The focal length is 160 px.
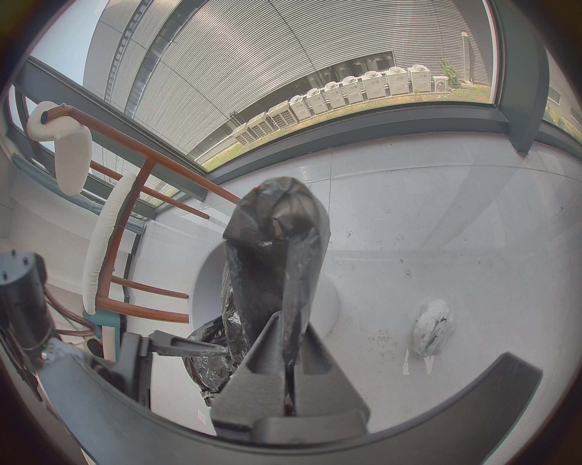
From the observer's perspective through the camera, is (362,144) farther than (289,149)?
No

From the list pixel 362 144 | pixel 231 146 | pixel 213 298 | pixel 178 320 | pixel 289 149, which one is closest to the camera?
pixel 213 298

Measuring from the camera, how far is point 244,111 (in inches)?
19.03

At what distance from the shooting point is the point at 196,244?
2.509ft

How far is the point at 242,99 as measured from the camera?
1.417ft

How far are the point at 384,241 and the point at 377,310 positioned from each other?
154 millimetres

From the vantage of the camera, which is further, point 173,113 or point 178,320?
point 173,113

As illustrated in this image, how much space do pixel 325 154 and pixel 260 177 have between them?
0.293 metres

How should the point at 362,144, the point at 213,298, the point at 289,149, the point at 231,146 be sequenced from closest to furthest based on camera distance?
the point at 213,298 < the point at 362,144 < the point at 289,149 < the point at 231,146

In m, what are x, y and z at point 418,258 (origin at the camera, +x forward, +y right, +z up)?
(0.276, 0.271, -0.053)

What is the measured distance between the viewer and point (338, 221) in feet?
1.322

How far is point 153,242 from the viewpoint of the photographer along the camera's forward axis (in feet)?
4.420

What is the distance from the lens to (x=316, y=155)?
20.58 inches

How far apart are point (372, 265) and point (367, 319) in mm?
120

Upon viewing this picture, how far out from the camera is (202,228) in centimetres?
78.2

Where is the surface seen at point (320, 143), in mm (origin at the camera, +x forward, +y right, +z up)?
(492, 103, 307)

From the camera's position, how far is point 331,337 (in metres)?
0.314

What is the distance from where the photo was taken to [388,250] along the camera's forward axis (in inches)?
12.44

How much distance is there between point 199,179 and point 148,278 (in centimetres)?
141.4

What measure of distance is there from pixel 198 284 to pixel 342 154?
1.731ft

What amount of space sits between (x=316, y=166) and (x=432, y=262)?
43.8 centimetres

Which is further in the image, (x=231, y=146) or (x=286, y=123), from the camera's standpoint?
(x=231, y=146)

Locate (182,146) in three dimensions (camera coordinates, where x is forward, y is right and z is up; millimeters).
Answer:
(673, -577, 459)
